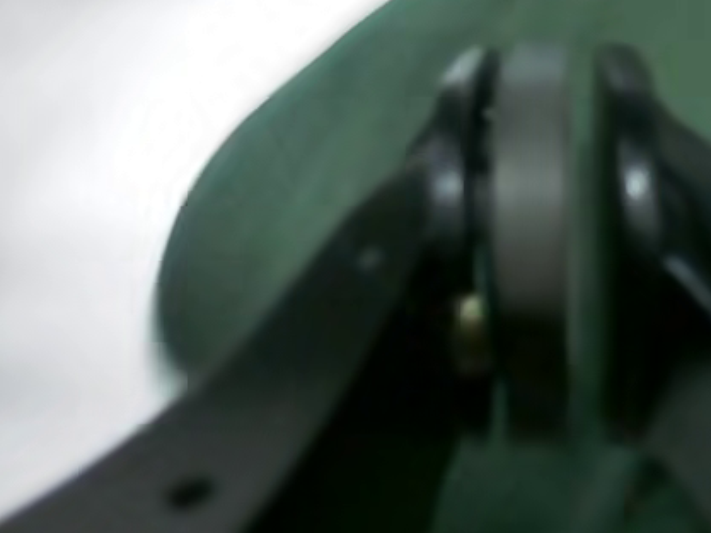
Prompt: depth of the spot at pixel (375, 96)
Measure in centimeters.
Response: Roughly 21.3 cm from the viewpoint.

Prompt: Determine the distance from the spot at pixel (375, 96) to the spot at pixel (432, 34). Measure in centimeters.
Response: ~1.9 cm

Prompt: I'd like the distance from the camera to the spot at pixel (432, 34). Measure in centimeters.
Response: Looks like 20.8 cm.

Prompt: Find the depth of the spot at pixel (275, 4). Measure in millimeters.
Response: About 226 mm from the camera.

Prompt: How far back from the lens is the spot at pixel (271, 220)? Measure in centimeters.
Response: I'd estimate 22.2 cm.

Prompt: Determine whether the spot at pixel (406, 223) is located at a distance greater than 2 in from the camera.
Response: yes

